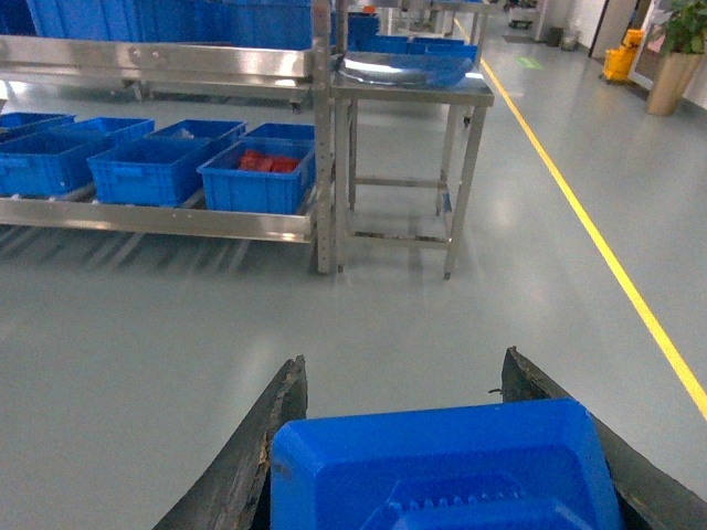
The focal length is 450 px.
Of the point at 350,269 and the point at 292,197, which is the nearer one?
the point at 292,197

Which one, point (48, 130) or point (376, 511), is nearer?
point (376, 511)

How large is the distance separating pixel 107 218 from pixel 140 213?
5.36 inches

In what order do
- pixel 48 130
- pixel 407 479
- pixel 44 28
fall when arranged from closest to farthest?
pixel 407 479 → pixel 44 28 → pixel 48 130

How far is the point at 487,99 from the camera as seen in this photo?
4.760ft

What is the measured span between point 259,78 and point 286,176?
327 millimetres

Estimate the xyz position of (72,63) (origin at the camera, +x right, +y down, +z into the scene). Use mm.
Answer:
(-852, -626, 1305)

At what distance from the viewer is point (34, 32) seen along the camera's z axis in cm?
148.1

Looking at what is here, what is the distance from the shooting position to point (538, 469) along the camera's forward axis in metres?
0.072

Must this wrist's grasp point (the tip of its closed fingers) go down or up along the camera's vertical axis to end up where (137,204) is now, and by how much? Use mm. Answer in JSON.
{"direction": "up", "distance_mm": 291}

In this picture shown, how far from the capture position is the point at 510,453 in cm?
6.6

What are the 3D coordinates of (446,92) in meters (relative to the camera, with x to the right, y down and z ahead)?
(0.275, -0.609, 1.471)

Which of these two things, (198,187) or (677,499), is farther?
(198,187)

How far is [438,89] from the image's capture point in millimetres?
1494

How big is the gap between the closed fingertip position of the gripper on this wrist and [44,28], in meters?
1.741

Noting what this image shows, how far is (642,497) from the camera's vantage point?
61 millimetres

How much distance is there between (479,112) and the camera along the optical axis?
1.486 metres

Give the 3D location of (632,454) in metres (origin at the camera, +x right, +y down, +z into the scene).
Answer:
(0.040, 0.026, 0.065)

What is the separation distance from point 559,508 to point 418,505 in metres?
0.023

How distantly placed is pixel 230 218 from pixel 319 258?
41.6 cm

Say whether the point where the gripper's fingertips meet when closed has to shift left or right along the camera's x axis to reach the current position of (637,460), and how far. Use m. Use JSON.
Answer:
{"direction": "right", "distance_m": 0.031}

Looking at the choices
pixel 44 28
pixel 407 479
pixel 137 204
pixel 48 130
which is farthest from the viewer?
pixel 48 130

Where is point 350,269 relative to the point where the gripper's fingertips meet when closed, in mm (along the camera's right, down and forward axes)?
(-64, -51, 1868)

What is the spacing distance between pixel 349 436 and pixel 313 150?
6.093 ft

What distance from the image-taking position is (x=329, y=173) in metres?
1.627

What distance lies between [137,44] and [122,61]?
2.82 inches

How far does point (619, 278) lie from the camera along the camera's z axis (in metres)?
1.997
